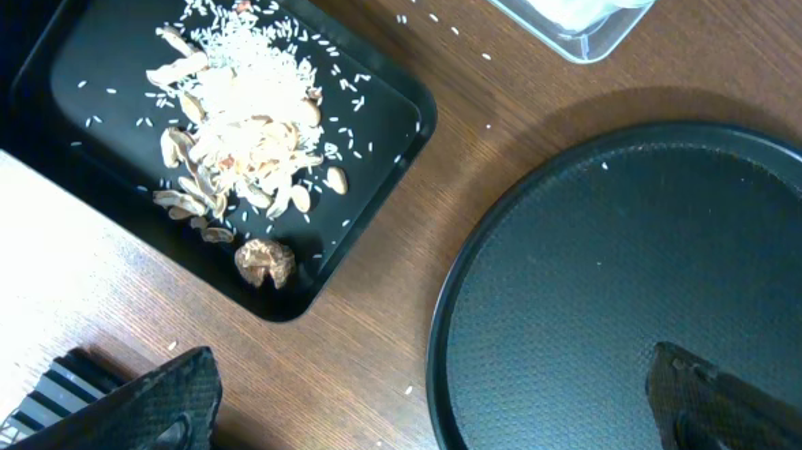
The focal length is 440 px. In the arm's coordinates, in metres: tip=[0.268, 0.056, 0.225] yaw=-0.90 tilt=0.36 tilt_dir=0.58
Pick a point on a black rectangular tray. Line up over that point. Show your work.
Black rectangular tray: pixel (101, 47)
Going straight down, the gripper lands at: (424, 229)
Gap right in the picture ≈ -0.227 m
Gap up in the picture ≈ 0.127 m
Picture right, in the arm's axes = (cos(yaw), sin(yaw)) = (cos(-0.90), sin(-0.90)) = (0.622, -0.783)
Picture up, in the arm's axes = (-sin(yaw), cos(yaw)) = (0.783, 0.622)
Move = gap right × picture right + gap up × picture up = -0.227 × (0.622, -0.783) + 0.127 × (0.783, 0.622) = (-0.042, 0.257) m
Target = tip + move = (0.268, 0.056) + (-0.042, 0.257) = (0.226, 0.313) m
Length of the move = √((-0.042)² + 0.257²) = 0.260 m
Lined up before moving (within 0.02 m)? 0.260 ≥ 0.02, so no
